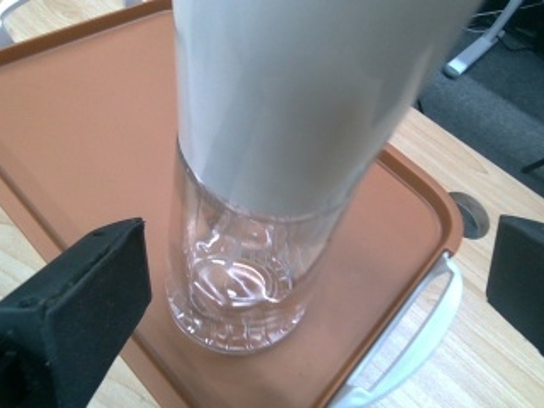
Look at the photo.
How far away does the surface at x=77, y=300 sit from the point where this was shot (centimetres)? Round it. Just the number. -> 6
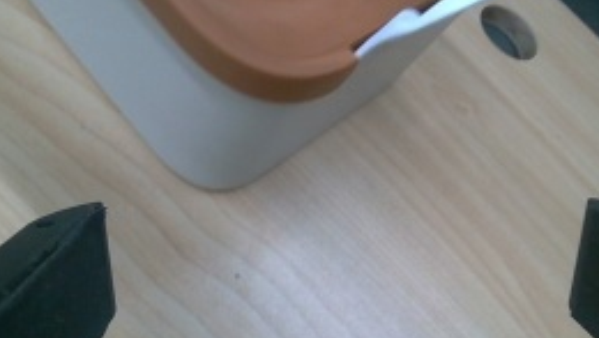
How far away does the surface at x=517, y=244 sit from the point where this was shot (centimetres)? Round it. Just the number. -> 27
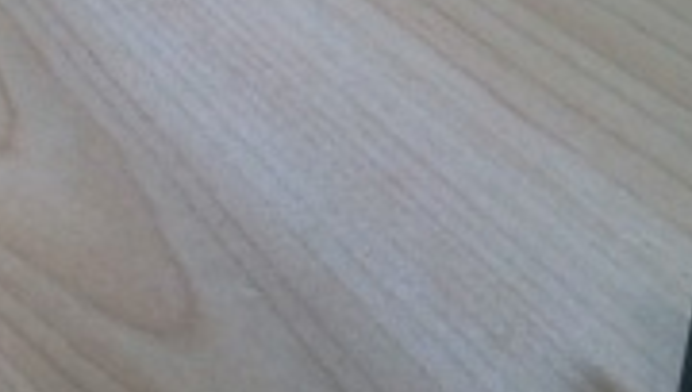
How far away does the surface at x=313, y=355 sit from the point where this was shot (centimetres)? Round it. Just the number. -> 10
